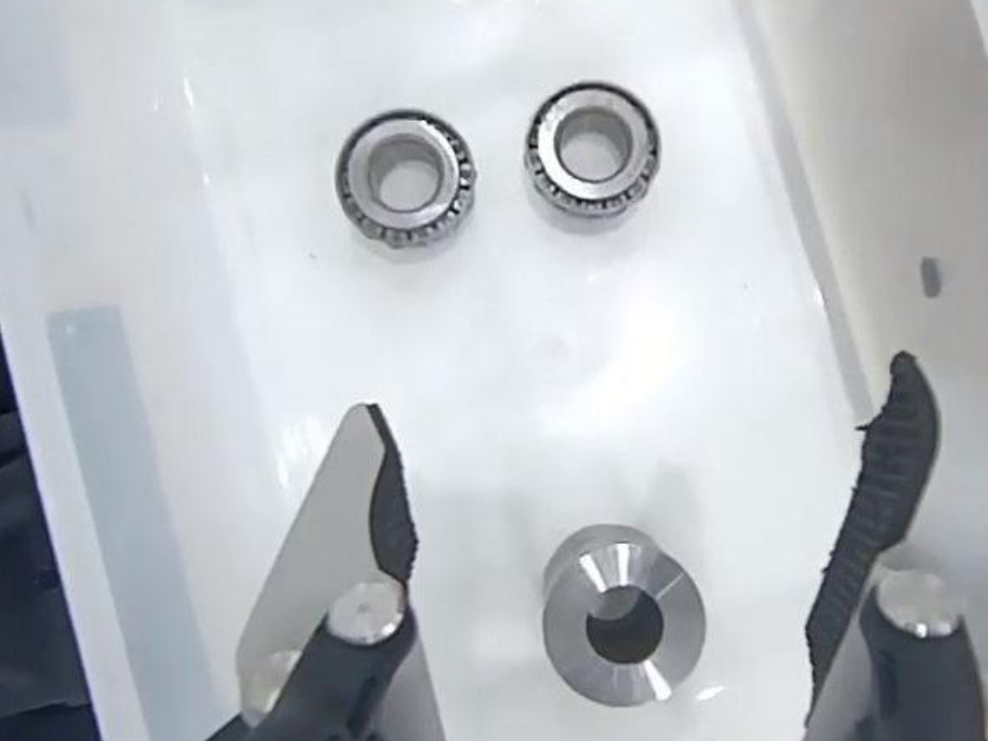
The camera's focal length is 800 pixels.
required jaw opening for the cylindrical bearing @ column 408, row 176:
4cm
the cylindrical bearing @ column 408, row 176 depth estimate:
23cm
